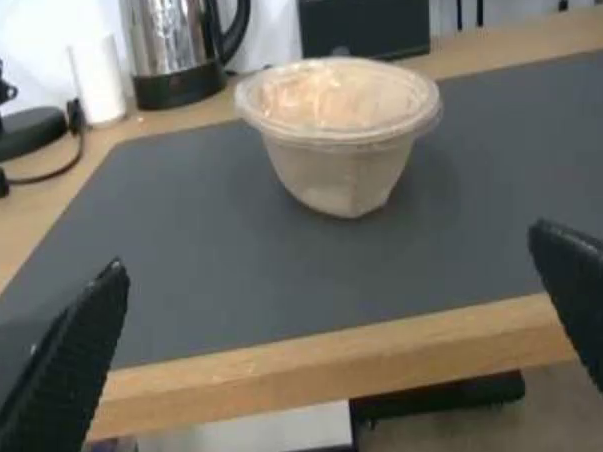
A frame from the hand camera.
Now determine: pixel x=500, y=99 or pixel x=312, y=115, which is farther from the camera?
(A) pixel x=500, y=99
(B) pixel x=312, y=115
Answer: A
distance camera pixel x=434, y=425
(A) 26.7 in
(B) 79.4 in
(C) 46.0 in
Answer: C
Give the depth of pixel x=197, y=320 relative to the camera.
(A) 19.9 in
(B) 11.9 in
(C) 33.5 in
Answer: B
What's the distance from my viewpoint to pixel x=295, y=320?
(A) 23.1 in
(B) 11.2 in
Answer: B
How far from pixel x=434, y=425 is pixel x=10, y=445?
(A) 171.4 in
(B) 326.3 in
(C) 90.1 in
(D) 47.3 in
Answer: D
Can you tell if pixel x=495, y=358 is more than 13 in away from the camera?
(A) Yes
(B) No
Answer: B
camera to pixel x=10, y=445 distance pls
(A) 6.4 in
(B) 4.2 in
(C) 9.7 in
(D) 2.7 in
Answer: D
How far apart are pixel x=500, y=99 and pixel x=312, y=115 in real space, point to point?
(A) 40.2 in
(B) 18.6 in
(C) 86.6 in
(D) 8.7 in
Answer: D
